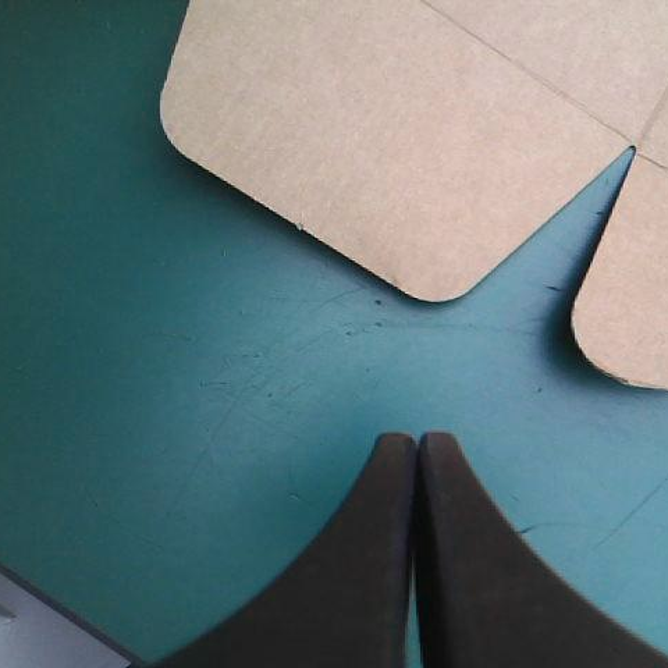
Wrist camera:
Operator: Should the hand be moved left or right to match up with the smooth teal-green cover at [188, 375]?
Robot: Left
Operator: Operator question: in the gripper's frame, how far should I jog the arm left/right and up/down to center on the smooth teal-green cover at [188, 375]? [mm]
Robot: Left by 80 mm, then down by 39 mm
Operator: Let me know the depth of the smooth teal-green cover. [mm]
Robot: 247 mm
